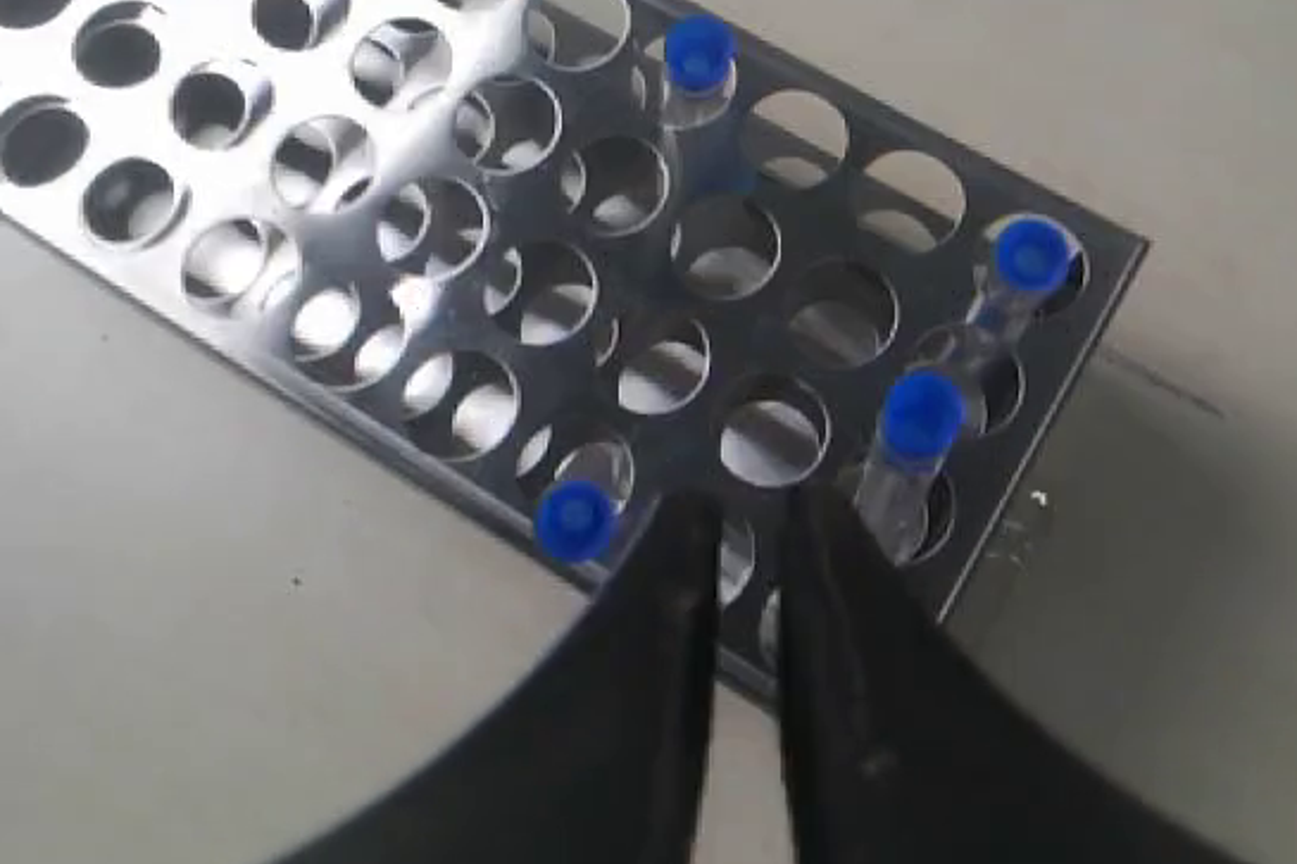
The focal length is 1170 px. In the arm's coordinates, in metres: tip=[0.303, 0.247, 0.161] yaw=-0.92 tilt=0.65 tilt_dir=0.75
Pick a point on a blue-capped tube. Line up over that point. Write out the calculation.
Blue-capped tube: pixel (922, 417)
Spot straight below the gripper: (793, 593)
Gap right in the picture ≈ 0.022 m
Gap up in the picture ≈ 0.024 m
Picture right, in the arm's axes = (cos(yaw), sin(yaw)) = (cos(-0.92), sin(-0.92)) = (0.606, -0.796)
Picture up, in the arm's axes = (-sin(yaw), cos(yaw)) = (0.796, 0.606)
Move = gap right * picture right + gap up * picture up = 0.022 * (0.606, -0.796) + 0.024 * (0.796, 0.606) = (0.032, -0.003) m
Goal = tip + move = (0.303, 0.247) + (0.032, -0.003) = (0.335, 0.244) m
Distance to move = sqrt(0.032^2 + (-0.003)^2) = 0.032 m
Lined up before the move (within 0.02 m)? 0.032 >= 0.02, so no
